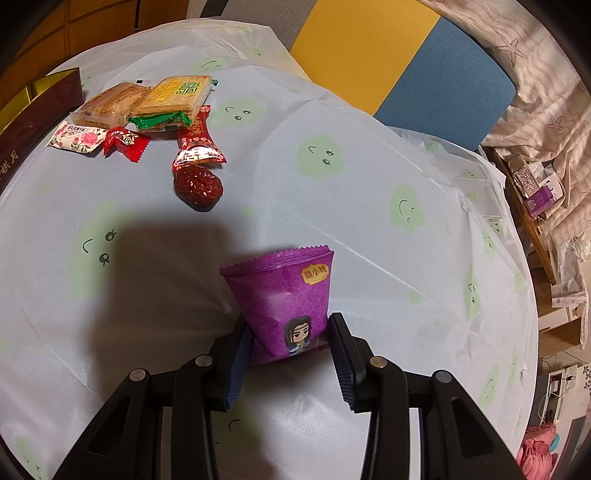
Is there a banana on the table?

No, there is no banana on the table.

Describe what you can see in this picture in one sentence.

A black two-fingered gripper is around a small purple packet over a table with a pale cover printed with green smiley faces, with several wrapped snacks and a wrinkled dark red fruit further back.

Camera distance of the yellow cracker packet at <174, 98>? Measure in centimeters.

12.4 cm

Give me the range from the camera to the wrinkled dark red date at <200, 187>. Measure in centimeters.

11.9 cm

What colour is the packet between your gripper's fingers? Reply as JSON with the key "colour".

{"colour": "purple"}

